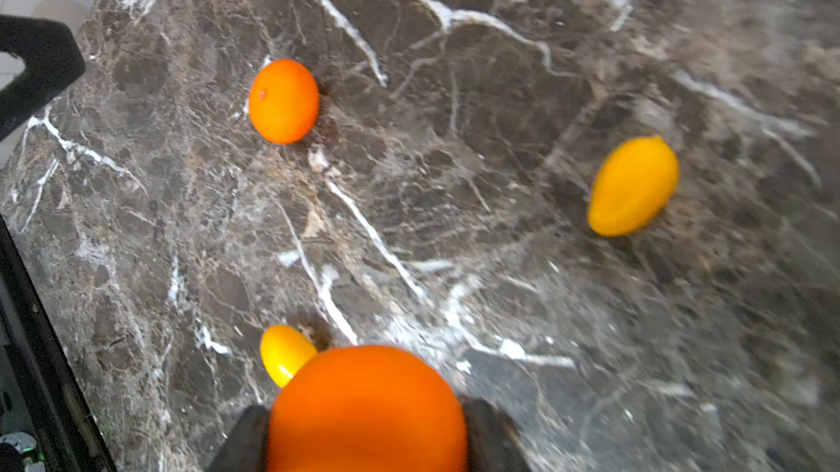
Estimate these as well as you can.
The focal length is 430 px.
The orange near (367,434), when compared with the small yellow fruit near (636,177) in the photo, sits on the left.
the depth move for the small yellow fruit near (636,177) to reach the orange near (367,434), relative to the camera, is closer
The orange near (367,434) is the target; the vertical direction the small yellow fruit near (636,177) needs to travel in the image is down.
